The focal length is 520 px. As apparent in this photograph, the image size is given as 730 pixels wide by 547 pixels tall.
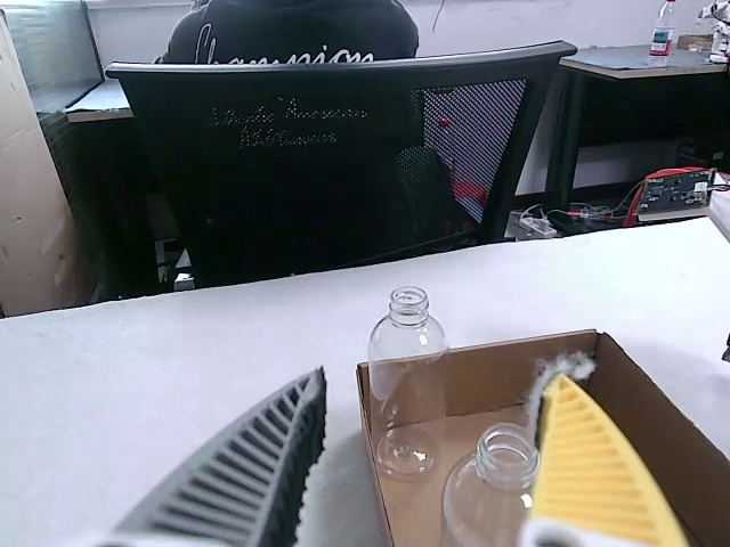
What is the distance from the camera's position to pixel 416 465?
1.095 feet

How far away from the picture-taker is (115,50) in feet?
5.515

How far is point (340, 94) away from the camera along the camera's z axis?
1.969 ft

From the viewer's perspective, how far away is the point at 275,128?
614mm

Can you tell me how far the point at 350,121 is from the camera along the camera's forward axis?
621 millimetres

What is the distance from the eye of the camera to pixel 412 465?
335mm
